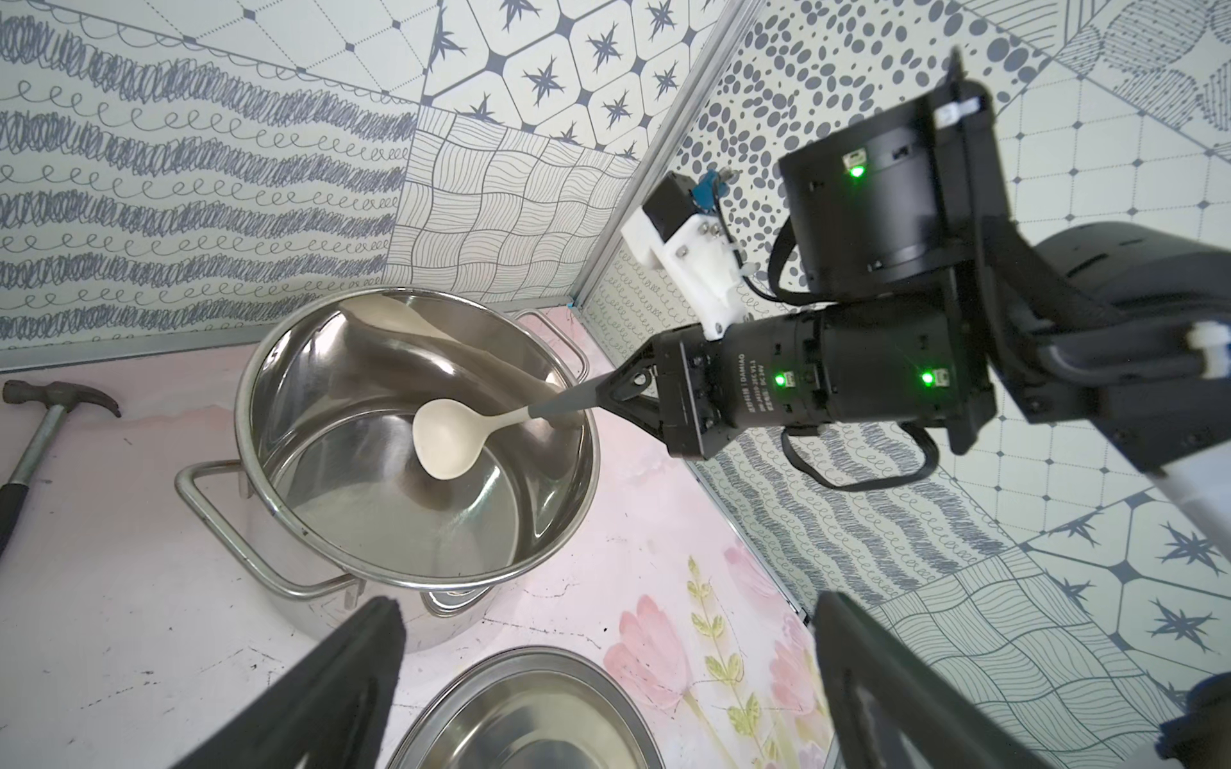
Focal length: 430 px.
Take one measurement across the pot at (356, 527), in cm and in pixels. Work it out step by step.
Real size ≈ 28.6 cm
Edges: (255, 579), (534, 336)
Size in the image = √((534 − 255)² + (579 − 336)²) = 370 px
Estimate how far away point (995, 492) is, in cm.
51.3
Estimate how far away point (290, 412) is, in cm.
37.3
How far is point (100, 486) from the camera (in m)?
0.336
